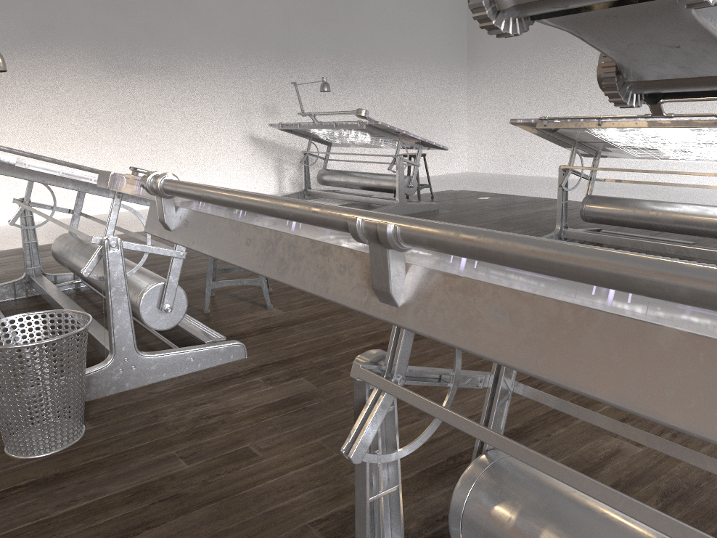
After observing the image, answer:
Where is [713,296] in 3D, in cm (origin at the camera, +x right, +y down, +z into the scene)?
(13, 1, 23)

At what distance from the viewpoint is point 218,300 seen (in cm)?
356

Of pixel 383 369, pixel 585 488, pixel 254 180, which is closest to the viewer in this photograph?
pixel 585 488

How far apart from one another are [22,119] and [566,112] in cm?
672

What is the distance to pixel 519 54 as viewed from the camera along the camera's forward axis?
9.19 m

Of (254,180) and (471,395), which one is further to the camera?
(254,180)

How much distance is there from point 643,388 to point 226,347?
8.09 ft

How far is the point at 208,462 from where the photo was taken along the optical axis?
74.7 inches

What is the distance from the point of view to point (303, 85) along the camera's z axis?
835cm

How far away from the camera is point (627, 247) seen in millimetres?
4483

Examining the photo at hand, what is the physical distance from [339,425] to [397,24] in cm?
809

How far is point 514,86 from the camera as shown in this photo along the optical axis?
9359mm

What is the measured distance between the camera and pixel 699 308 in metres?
0.26

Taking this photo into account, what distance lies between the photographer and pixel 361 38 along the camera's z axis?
8.76 metres

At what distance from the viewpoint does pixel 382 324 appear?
3.06 m

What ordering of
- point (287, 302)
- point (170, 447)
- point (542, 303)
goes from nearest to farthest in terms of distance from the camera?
point (542, 303)
point (170, 447)
point (287, 302)

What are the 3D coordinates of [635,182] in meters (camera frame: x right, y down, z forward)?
(1.87, -0.59, 4.34)

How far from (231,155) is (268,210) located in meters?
7.69

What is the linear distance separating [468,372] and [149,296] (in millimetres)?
1652

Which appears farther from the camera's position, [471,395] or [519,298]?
[471,395]

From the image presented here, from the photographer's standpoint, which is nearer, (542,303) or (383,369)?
(542,303)

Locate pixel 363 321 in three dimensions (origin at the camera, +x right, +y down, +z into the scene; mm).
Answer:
(26, 251, 3113)

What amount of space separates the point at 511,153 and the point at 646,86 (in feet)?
32.3
